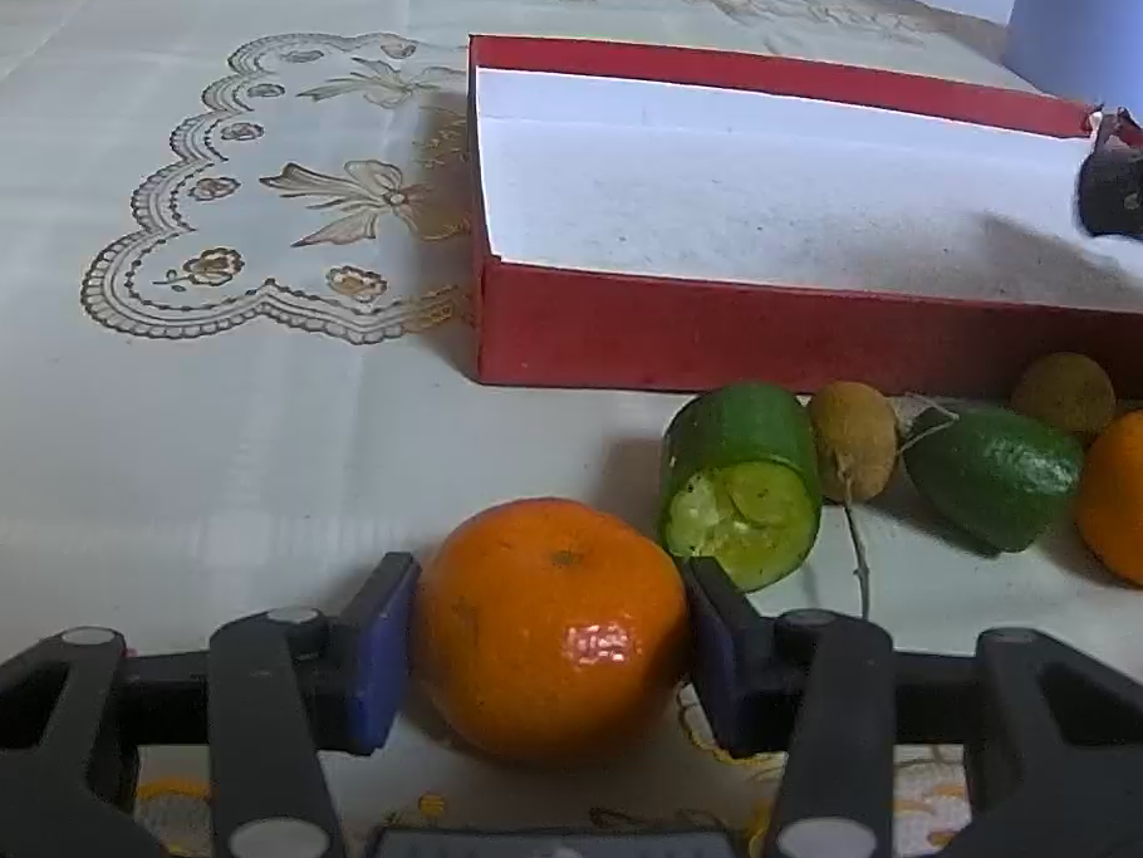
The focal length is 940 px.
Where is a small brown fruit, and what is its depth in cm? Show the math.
Location: (853, 439)
Edges: (846, 381), (871, 499)
Apparent span = √((871 − 846)² + (499 − 381)²) = 121 px
Real span ≈ 2.7 cm
Depth = focal length × real span / apparent span = 940 × 2.7 / 121 = 21.0 cm
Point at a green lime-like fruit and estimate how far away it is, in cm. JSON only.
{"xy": [997, 476], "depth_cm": 18.2}
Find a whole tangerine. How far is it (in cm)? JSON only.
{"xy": [552, 633], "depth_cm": 12.2}
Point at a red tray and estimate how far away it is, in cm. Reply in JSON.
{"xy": [897, 338], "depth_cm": 22.4}
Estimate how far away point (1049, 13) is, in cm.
53.8
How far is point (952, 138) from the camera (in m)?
0.392
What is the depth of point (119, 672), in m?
0.086
